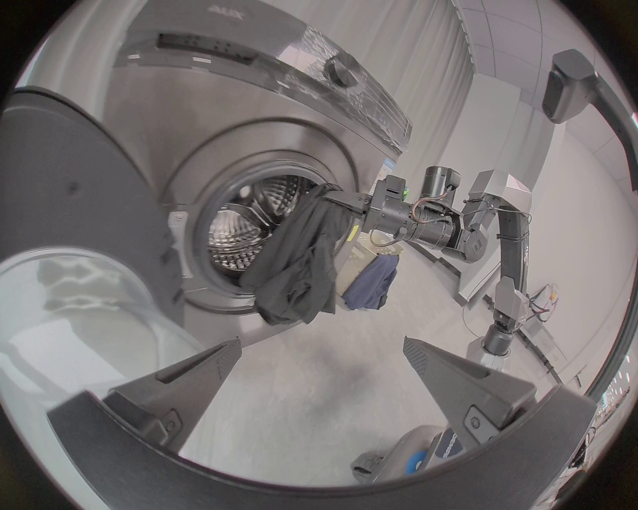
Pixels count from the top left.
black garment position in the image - (297, 255)
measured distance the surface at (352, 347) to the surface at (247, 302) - 554 millimeters
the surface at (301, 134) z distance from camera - 237 millimeters
